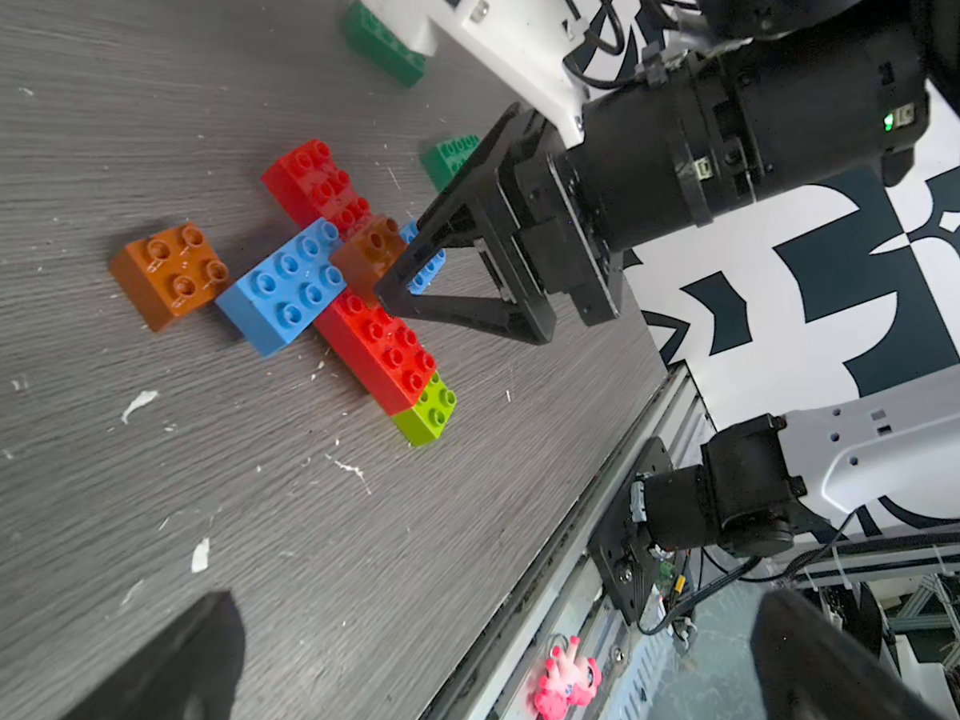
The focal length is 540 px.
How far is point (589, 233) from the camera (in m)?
0.198
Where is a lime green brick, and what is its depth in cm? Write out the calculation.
Position in the image: (422, 421)
Edges: (406, 437), (451, 390)
Size in pixels = √((451 - 406)² + (437 - 390)²) = 65 px
Real size ≈ 3.6 cm
Distance = focal length · real size / size in pixels = 540 · 3.6 / 65 = 29.9 cm
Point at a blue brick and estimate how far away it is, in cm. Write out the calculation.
Position in the image: (294, 284)
Edges: (240, 329), (329, 259)
Size in pixels = √((329 - 240)² + (329 - 259)²) = 113 px
Real size ≈ 5.1 cm
Distance = focal length · real size / size in pixels = 540 · 5.1 / 113 = 24.4 cm
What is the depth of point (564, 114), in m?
0.204
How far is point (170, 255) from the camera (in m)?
0.216
